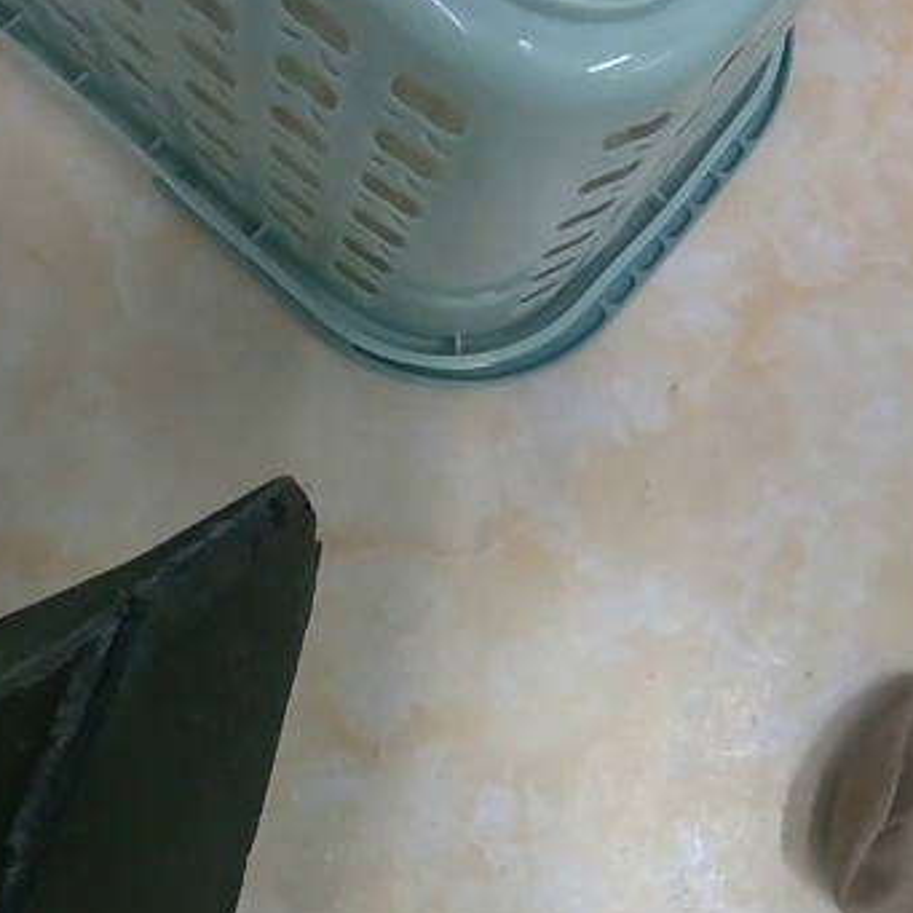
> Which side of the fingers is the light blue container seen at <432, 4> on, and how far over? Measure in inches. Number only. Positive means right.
-1.1
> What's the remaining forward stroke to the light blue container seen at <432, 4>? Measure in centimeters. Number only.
5.5
